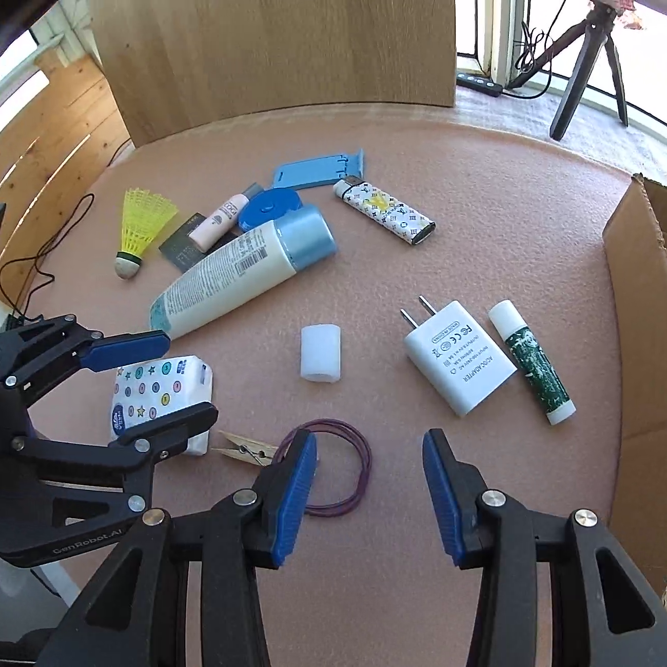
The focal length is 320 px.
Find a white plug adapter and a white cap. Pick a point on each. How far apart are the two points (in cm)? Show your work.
White plug adapter: at (456, 355), depth ≈ 14.3 cm
White cap: at (320, 351), depth ≈ 16.5 cm
Offset in the image plane ≈ 6.6 cm
Depth offset = 16.5 − 14.3 = 2.2 cm
Straight-line distance = √(offset in the image plane² + depth offset²) = √(6.6² + 2.2²) = 7.0 cm
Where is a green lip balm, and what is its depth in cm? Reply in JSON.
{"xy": [533, 362], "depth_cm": 14.5}
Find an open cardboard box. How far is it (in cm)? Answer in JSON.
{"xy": [639, 329], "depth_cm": 12.5}
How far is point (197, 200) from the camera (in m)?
0.252
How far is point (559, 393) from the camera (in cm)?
13.7
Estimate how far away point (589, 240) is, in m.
0.180
